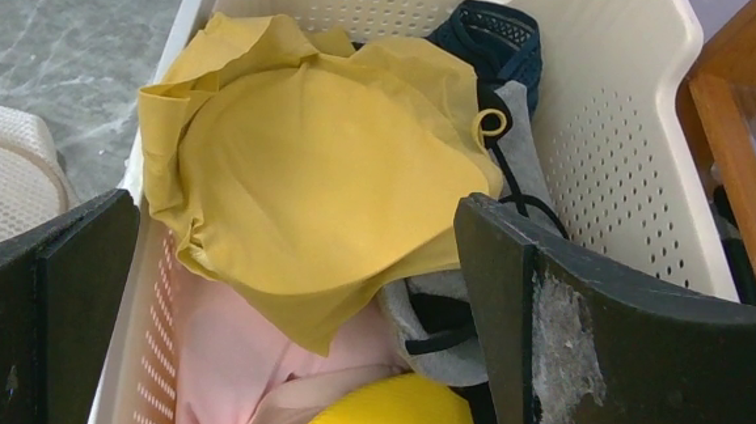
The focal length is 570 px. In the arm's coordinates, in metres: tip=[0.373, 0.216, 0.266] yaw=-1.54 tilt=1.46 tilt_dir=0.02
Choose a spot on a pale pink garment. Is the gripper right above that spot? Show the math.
Pale pink garment: pixel (239, 356)
Going straight down, the gripper lands at: (279, 293)
Error right in the image ~ -0.014 m
Error up in the image ~ -0.010 m
Image right, in the arm's axes = (cos(yaw), sin(yaw)) = (cos(-1.54), sin(-1.54)) = (0.031, -1.000)
Image up, in the arm's axes = (-sin(yaw), cos(yaw)) = (1.000, 0.031)
Move = error right * image right + error up * image up = -0.014 * (0.031, -1.000) + (-0.010) * (1.000, 0.031) = (-0.010, 0.014) m
New position = tip + move = (0.373, 0.216) + (-0.010, 0.014) = (0.363, 0.230) m
Distance to move = sqrt((-0.010)**2 + 0.014**2) = 0.017 m
Lined up (within 0.02 m)? 0.017 < 0.02, so yes
